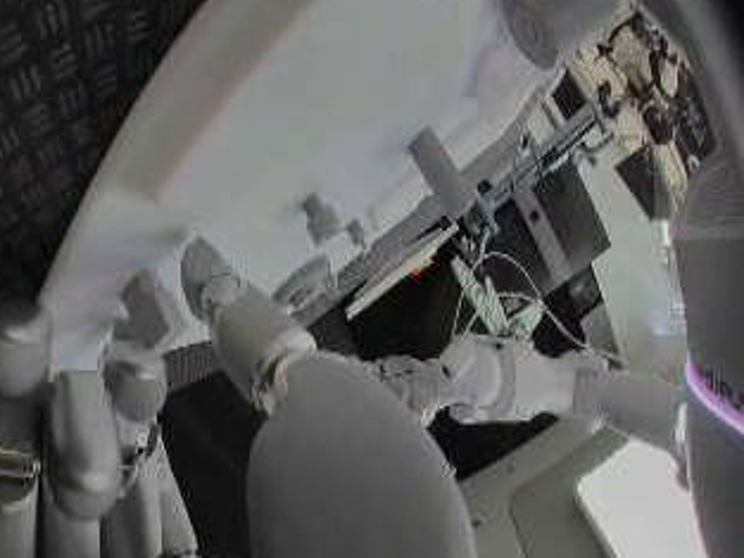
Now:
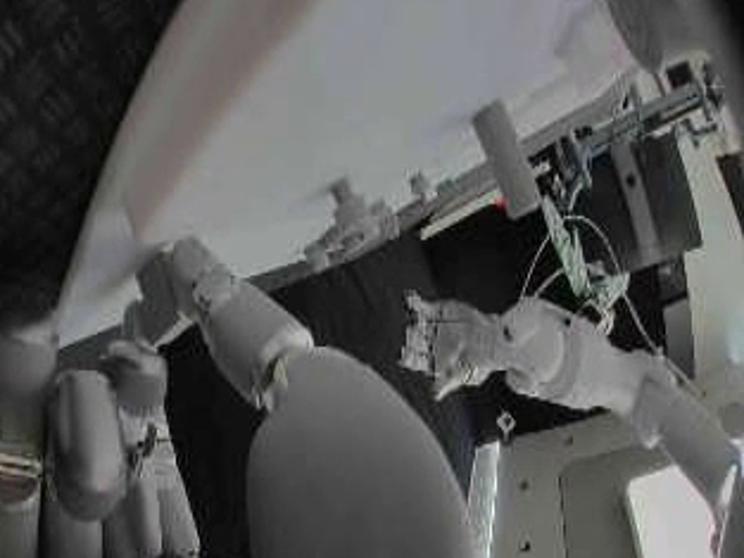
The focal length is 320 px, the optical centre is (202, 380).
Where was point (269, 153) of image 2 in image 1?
[271, 138]
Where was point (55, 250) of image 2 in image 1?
[46, 248]
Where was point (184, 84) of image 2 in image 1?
[218, 53]
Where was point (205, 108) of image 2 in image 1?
[237, 70]
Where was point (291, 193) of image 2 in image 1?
[273, 204]
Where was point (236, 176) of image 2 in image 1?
[244, 158]
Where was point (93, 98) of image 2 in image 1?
[129, 62]
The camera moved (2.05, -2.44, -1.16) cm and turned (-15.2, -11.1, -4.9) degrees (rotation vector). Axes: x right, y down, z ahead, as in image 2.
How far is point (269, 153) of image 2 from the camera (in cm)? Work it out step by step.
Same point in image 1: (271, 138)
Lens distortion: too large to triangulate
Depth by eye ≈ 6.5 cm
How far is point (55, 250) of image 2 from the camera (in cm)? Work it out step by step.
Same point in image 1: (46, 248)
Lens distortion: too large to triangulate
Depth by eye ≈ 9.4 cm
